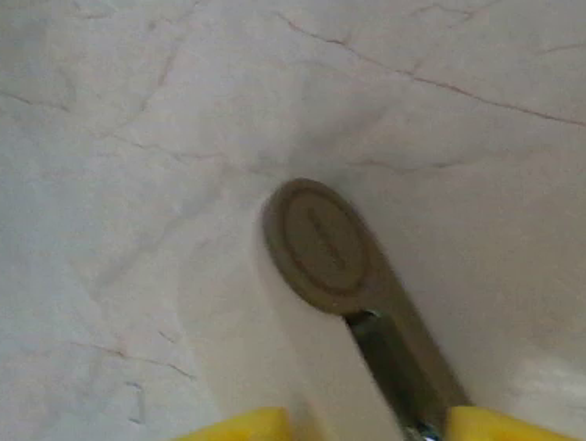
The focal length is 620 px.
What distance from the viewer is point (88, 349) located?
18.4 cm

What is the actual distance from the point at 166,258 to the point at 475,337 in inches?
3.11

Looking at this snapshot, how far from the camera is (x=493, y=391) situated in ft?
0.367

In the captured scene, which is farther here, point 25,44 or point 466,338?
point 25,44

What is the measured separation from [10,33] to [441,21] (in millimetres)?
122

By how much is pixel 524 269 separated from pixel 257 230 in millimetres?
46

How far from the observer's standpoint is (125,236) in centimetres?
16.2

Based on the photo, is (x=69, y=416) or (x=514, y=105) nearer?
(x=514, y=105)

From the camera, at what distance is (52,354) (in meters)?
0.195

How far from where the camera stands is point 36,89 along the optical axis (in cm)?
16.8

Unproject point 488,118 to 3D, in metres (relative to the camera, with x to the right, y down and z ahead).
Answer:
(0.033, -0.017, 0.100)

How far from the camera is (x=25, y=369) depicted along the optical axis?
207mm

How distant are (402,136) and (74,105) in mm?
92

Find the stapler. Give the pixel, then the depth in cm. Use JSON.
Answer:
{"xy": [341, 347], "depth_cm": 9.9}

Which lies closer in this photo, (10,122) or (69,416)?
(10,122)

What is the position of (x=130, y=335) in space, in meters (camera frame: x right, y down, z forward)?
(-0.043, 0.031, 0.171)

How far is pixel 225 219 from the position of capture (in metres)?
0.140

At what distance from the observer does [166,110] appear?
0.143 metres
